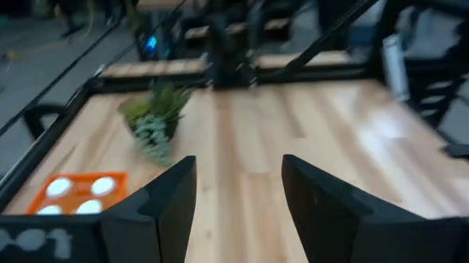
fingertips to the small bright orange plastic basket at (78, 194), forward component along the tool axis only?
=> The small bright orange plastic basket at (78, 194) is 0.186 m ahead.
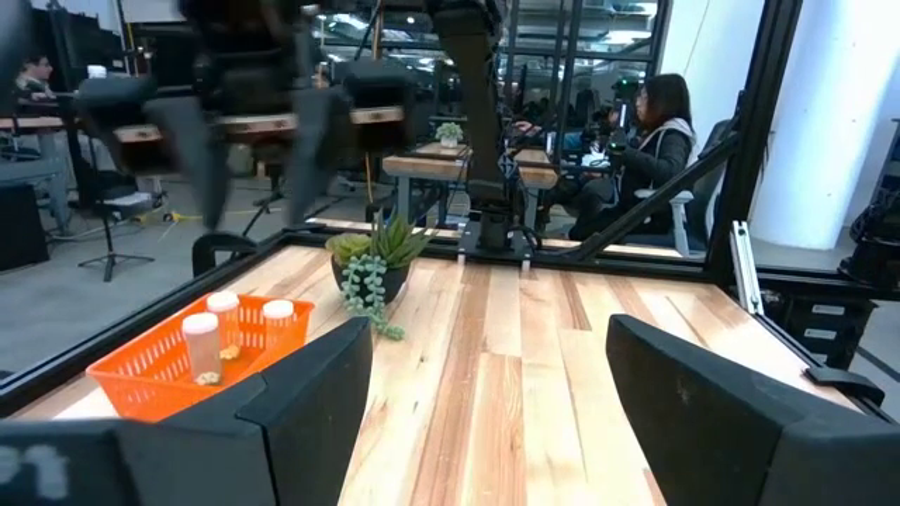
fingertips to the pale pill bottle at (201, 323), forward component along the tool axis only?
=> The pale pill bottle at (201, 323) is 0.244 m ahead.
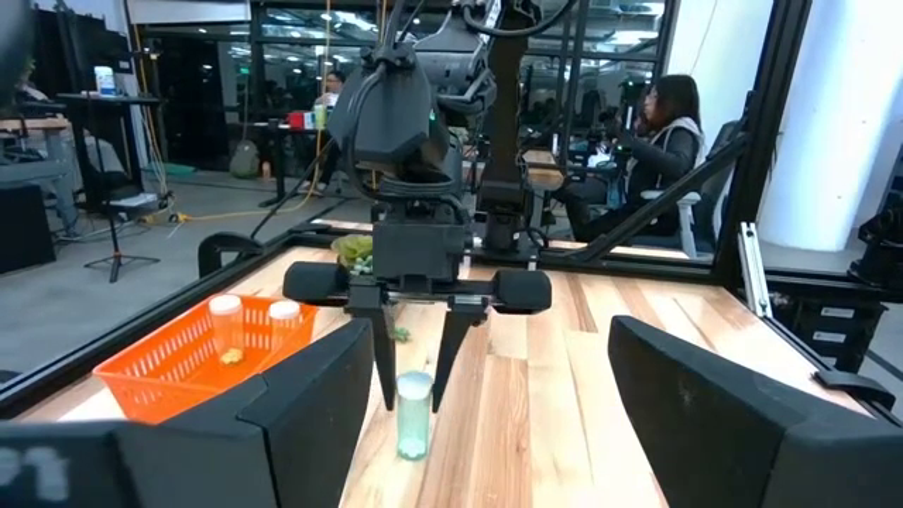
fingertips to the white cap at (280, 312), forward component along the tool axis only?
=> The white cap at (280, 312) is 0.278 m ahead.
